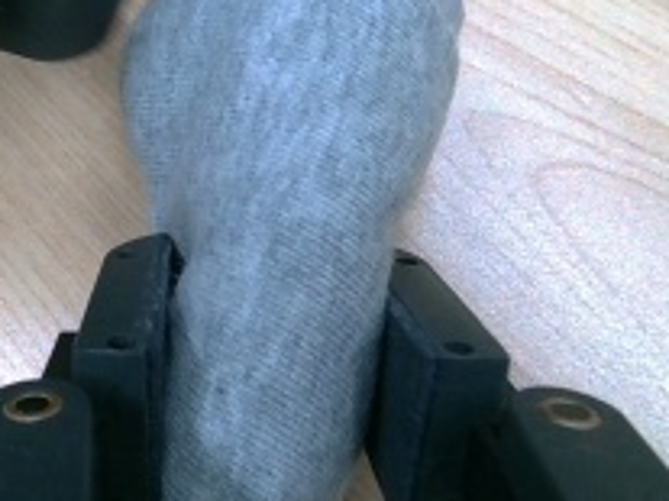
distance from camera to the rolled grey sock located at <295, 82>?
7.5 centimeters
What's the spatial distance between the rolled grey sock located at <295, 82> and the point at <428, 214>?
5.4 centimeters
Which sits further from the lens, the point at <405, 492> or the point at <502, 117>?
The point at <502, 117>
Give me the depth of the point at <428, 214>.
12.4 centimeters
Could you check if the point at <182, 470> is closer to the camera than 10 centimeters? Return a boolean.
True
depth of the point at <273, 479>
6.9 centimeters
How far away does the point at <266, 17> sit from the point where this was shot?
7.6 centimeters
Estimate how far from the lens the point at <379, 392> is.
8.1 centimeters
